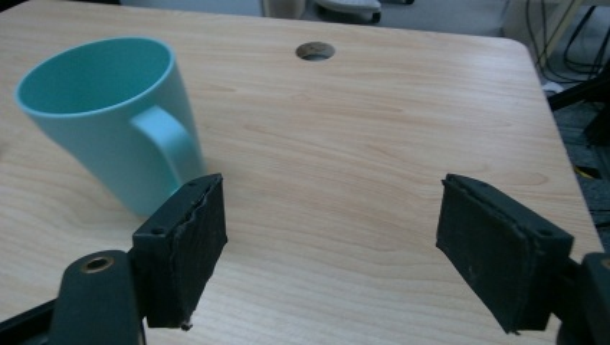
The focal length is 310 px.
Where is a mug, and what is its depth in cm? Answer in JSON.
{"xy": [99, 97], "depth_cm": 22.1}
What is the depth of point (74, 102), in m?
0.208
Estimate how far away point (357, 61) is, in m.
0.373
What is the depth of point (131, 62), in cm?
21.8
